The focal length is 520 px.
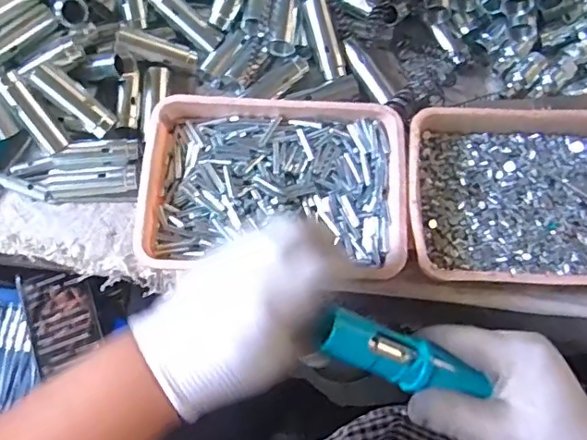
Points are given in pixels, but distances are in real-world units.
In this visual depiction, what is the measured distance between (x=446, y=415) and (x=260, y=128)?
24.8 centimetres

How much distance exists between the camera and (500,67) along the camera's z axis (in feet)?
1.503

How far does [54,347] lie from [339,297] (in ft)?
1.127

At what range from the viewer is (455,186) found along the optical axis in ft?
1.412

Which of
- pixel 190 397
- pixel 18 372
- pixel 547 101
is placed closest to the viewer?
pixel 190 397

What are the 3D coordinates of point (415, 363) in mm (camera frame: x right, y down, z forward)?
(73, 86, 321)

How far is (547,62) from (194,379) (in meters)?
0.397

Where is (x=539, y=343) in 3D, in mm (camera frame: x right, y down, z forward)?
(148, 73, 322)

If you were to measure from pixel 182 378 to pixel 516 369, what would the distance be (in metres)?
0.194

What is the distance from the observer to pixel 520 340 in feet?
1.056

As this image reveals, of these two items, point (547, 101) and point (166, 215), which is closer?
point (166, 215)

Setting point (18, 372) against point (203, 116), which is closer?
point (203, 116)

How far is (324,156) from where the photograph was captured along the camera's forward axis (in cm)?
42.2

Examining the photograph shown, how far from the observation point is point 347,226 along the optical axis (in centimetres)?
41.2

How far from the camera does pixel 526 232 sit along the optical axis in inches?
16.41

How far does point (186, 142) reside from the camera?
0.418 metres

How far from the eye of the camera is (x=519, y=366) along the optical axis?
31.5 centimetres

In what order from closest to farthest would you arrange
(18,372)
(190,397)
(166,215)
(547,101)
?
(190,397)
(166,215)
(547,101)
(18,372)

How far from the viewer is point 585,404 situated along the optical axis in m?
0.317

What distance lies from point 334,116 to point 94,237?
0.218 m

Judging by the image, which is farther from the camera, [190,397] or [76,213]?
[76,213]

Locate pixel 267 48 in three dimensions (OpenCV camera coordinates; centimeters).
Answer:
(-2.3, -15.1, 44.0)

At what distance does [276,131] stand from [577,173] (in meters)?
0.250
